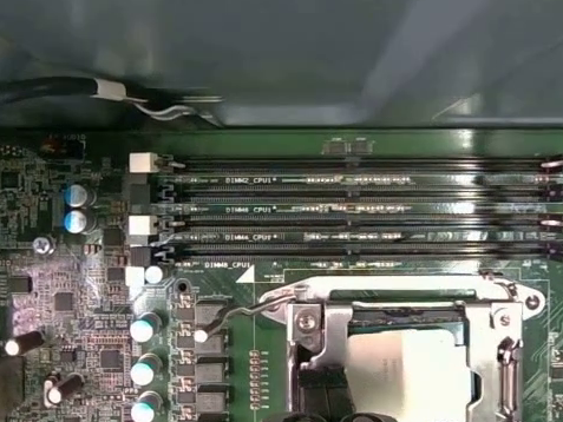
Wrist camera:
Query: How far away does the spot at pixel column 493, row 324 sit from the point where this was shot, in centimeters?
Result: It's roughly 16.1 cm from the lens.
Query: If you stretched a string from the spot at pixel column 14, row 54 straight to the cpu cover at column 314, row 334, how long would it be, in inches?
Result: That's roughly 4.8 in.
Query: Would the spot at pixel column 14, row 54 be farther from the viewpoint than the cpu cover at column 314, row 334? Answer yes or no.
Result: no
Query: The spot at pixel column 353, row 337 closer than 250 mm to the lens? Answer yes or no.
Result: yes
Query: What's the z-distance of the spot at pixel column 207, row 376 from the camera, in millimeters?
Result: Somewhere near 163 mm.
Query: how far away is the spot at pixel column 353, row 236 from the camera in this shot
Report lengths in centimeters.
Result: The depth is 16.7 cm.
